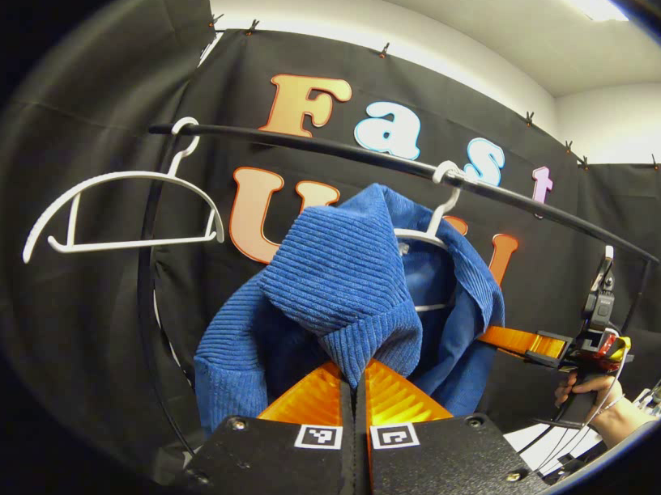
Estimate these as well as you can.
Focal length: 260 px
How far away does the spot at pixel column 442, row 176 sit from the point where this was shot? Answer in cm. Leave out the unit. 24.8
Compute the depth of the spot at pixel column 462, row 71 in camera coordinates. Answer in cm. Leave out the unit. 84.7
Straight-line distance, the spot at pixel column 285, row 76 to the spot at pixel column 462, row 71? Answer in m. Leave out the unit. 0.839
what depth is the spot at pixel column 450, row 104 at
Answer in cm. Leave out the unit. 83.5
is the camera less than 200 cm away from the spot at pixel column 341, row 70 yes
